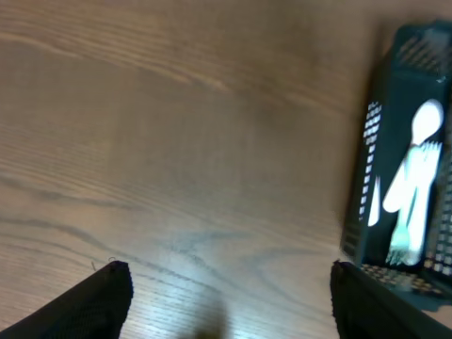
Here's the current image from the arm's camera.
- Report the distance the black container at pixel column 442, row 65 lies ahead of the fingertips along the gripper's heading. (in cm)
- 33 cm
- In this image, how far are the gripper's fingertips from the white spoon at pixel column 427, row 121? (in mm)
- 416 mm
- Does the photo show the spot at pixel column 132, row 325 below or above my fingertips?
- below
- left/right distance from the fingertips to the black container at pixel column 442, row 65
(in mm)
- 272 mm right
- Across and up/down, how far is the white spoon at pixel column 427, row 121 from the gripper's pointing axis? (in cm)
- 26 cm right, 5 cm down
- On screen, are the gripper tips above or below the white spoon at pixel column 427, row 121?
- below
